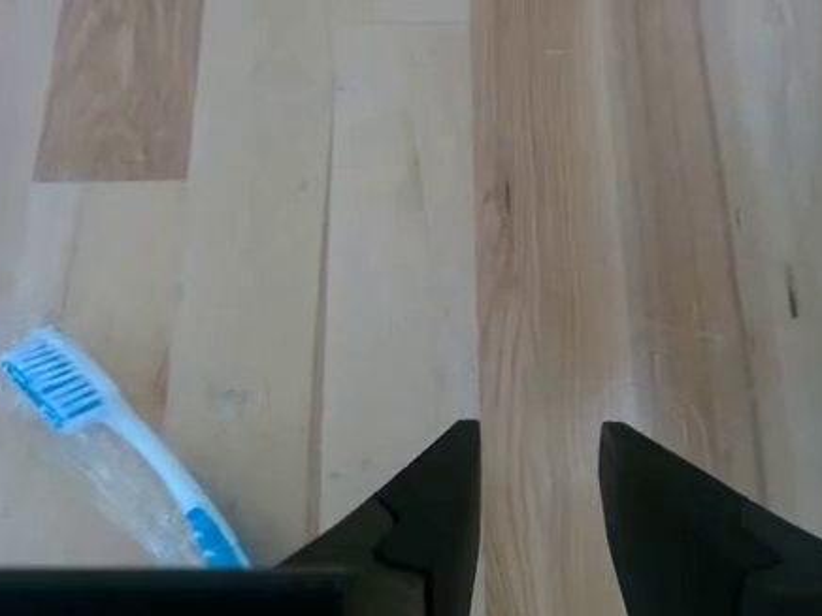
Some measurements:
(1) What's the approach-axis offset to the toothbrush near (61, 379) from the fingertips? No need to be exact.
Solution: 0.05 meters
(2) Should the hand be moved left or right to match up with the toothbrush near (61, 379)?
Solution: left
